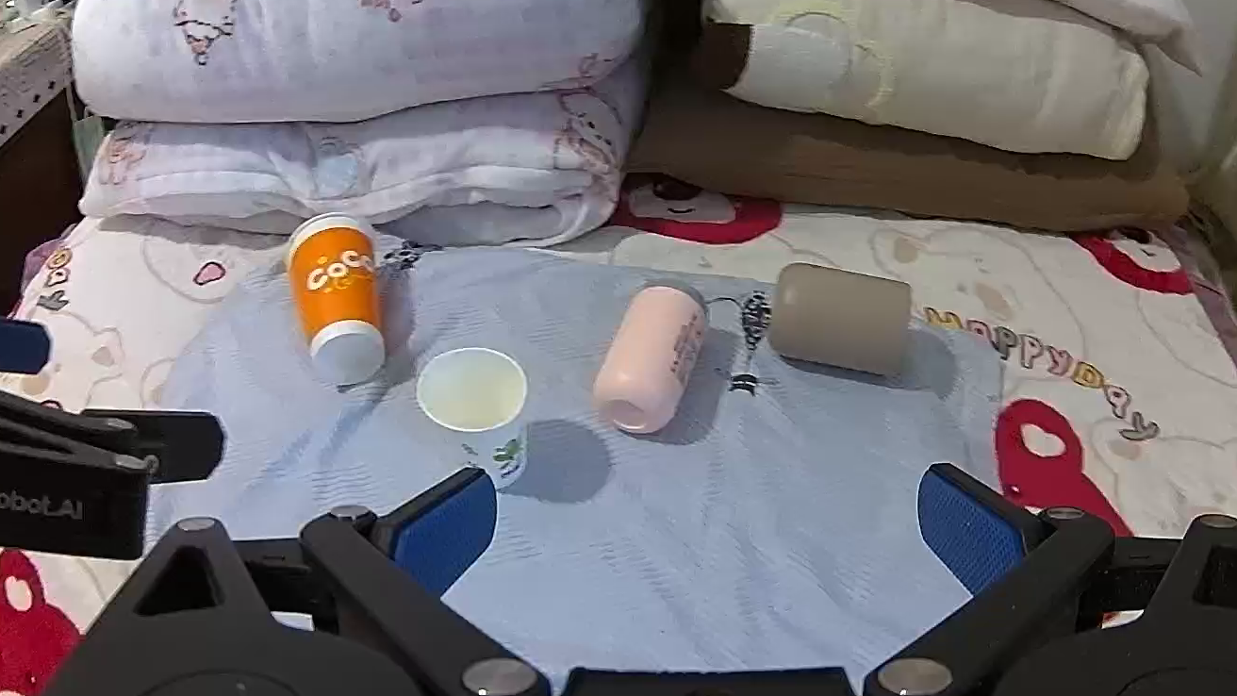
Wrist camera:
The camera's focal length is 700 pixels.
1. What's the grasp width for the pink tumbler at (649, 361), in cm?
6.0 cm.
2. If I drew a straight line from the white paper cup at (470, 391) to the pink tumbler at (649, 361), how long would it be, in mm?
124 mm.
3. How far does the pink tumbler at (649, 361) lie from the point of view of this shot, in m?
0.480 m.
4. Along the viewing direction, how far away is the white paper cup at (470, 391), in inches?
16.8 in.
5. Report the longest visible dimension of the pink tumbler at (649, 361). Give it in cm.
11.5 cm.
